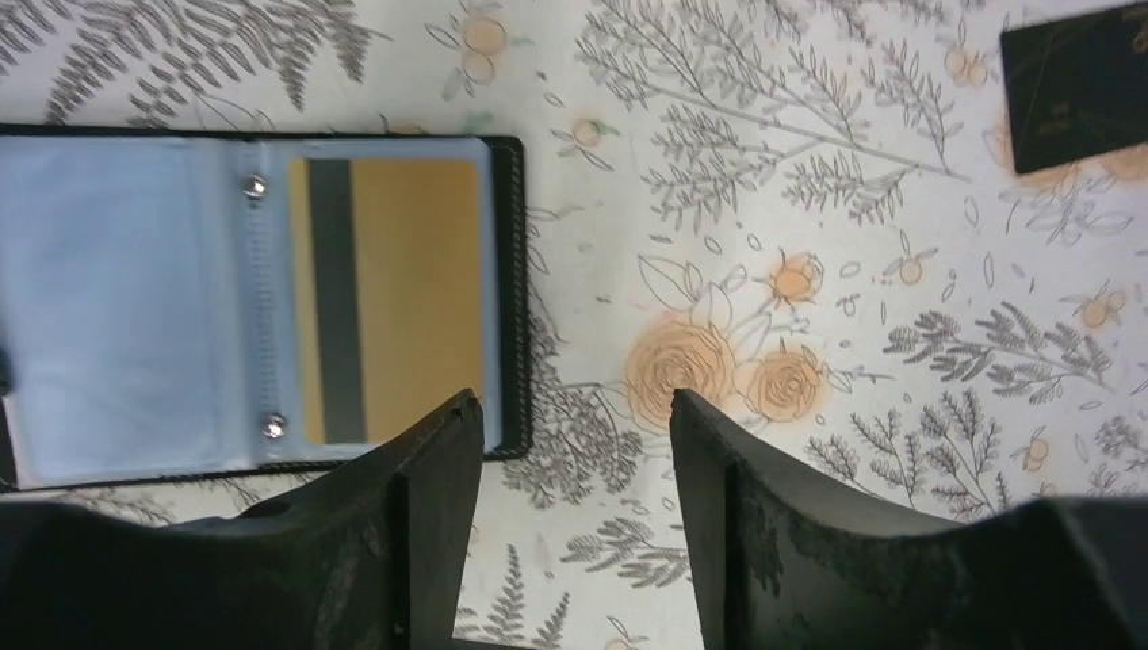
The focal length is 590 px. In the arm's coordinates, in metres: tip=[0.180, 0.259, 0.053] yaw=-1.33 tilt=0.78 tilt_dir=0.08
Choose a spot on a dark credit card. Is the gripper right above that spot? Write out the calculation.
Dark credit card: pixel (1074, 60)
Spot straight below the gripper: (555, 371)
Error right in the picture ≈ 0.201 m
Error up in the picture ≈ 0.112 m
Picture right, in the arm's axes = (cos(yaw), sin(yaw)) = (cos(-1.33), sin(-1.33)) = (0.238, -0.971)
Picture up, in the arm's axes = (-sin(yaw), cos(yaw)) = (0.971, 0.238)
Move = error right × picture right + error up × picture up = 0.201 × (0.238, -0.971) + 0.112 × (0.971, 0.238) = (0.157, -0.169) m
New position = tip + move = (0.180, 0.259) + (0.157, -0.169) = (0.337, 0.090) m
Length of the move = √(0.157² + (-0.169)²) = 0.231 m
Lined up (within 0.02 m)? 0.231 ≥ 0.02, so no
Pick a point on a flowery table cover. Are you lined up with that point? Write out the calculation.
Flowery table cover: pixel (803, 257)
Spot straight below the gripper: (555, 371)
Error right in the picture ≈ 0.091 m
Error up in the picture ≈ 0.037 m
Picture right, in the arm's axes = (cos(yaw), sin(yaw)) = (cos(-1.33), sin(-1.33)) = (0.238, -0.971)
Picture up, in the arm's axes = (-sin(yaw), cos(yaw)) = (0.971, 0.238)
Move = error right × picture right + error up × picture up = 0.091 × (0.238, -0.971) + 0.037 × (0.971, 0.238) = (0.058, -0.080) m
New position = tip + move = (0.180, 0.259) + (0.058, -0.080) = (0.238, 0.179) m
Length of the move = √(0.058² + (-0.080)²) = 0.099 m
Lined up (within 0.02 m)? 0.099 ≥ 0.02, so no
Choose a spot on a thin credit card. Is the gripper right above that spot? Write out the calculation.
Thin credit card: pixel (385, 213)
Spot straight below the gripper: (555, 371)
Error right in the picture ≈ -0.051 m
Error up in the picture ≈ 0.051 m
Picture right, in the arm's axes = (cos(yaw), sin(yaw)) = (cos(-1.33), sin(-1.33)) = (0.238, -0.971)
Picture up, in the arm's axes = (-sin(yaw), cos(yaw)) = (0.971, 0.238)
Move = error right × picture right + error up × picture up = -0.051 × (0.238, -0.971) + 0.051 × (0.971, 0.238) = (0.037, 0.062) m
New position = tip + move = (0.180, 0.259) + (0.037, 0.062) = (0.217, 0.321) m
Length of the move = √(0.037² + 0.062²) = 0.072 m
Lined up (within 0.02 m)? 0.072 ≥ 0.02, so no
